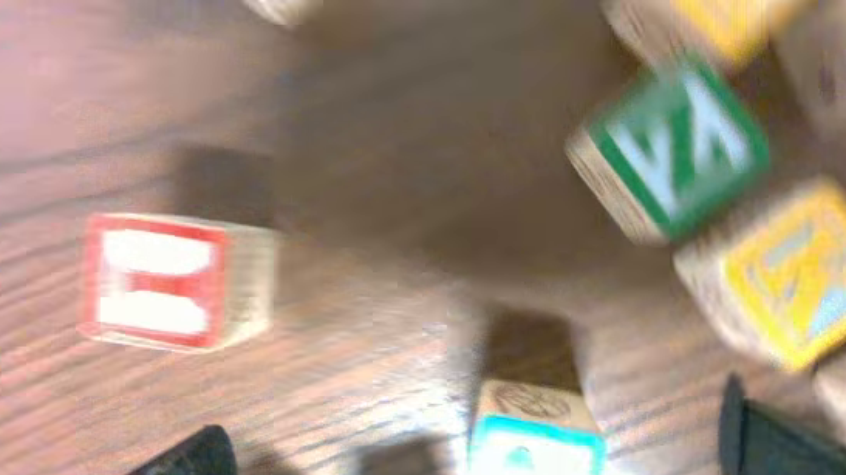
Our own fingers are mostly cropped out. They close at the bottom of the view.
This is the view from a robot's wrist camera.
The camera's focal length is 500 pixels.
left or right from the fingertips to the blue-faced block located at (535, 455): Right.
lateral correction for the green block located at (668, 147): Right.
axial distance tip to the blue-faced block located at (535, 455): 0.7 inches.
fingertip plane to the green block located at (668, 147): 1.6 inches.
